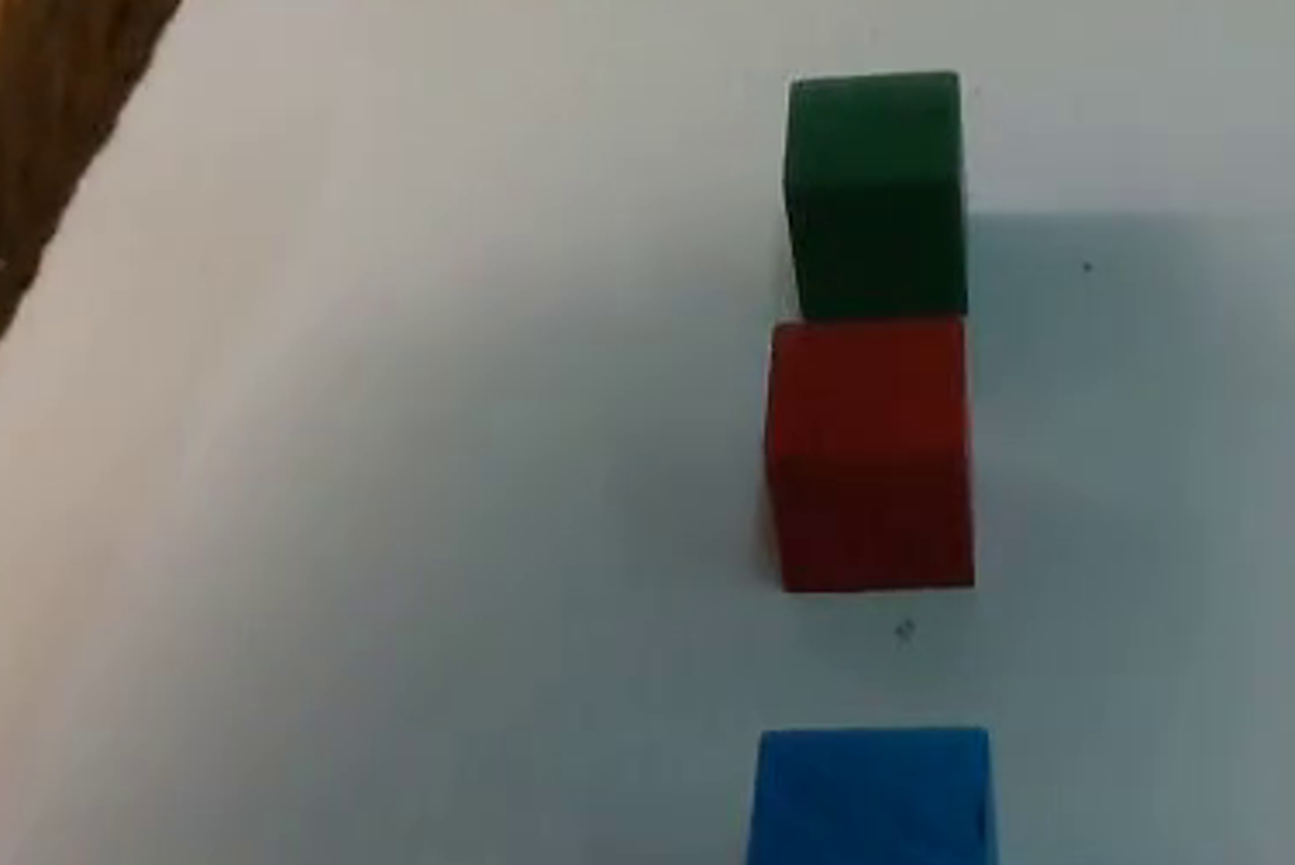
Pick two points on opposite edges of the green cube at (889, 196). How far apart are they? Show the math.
Actual size ≈ 4.7 cm
Opposite edges: (786, 199), (962, 194)
Apparent size = √((962 - 786)² + (199 - 194)²) = 176 px
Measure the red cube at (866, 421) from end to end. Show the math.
Actual size ≈ 6.7 cm
Opposite edges: (863, 321), (872, 586)
Apparent size = √((872 - 863)² + (586 - 321)²) = 265 px
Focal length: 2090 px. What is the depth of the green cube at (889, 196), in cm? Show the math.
Depth = focal length × actual size / apparent size = 2090 × 4.7 / 176 = 55.8 cm
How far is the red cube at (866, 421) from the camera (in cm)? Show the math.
Depth = focal length × actual size / apparent size = 2090 × 6.7 / 265 = 52.8 cm
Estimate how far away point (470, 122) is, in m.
0.702
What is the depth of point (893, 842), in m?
0.424
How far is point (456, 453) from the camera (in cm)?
59.4
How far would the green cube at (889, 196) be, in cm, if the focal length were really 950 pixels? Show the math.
Depth = focal length × actual size / apparent size = 950 × 4.7 / 176 = 25.4 cm
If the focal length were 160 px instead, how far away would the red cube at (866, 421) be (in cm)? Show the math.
Depth = focal length × actual size / apparent size = 160 × 6.7 / 265 = 4.0 cm
